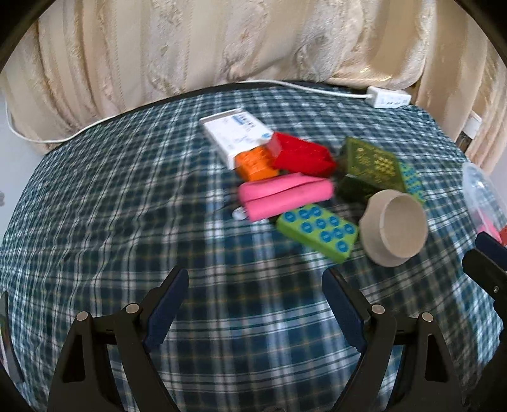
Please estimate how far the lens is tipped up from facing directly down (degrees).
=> 38°
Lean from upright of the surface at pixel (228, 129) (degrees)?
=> 89°
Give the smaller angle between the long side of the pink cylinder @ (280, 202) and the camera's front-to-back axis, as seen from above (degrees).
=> 70°
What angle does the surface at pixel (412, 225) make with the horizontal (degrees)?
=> 30°
